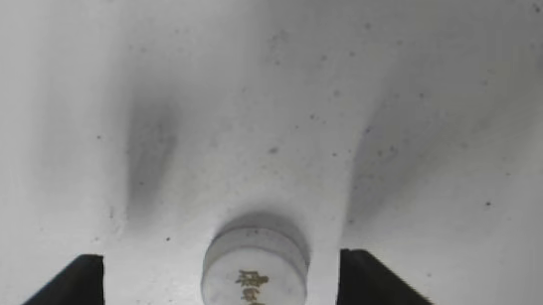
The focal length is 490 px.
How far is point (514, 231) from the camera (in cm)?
12.6
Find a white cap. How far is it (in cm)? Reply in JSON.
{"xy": [255, 268], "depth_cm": 12.8}
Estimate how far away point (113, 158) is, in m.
0.133
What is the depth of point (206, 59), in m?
0.119
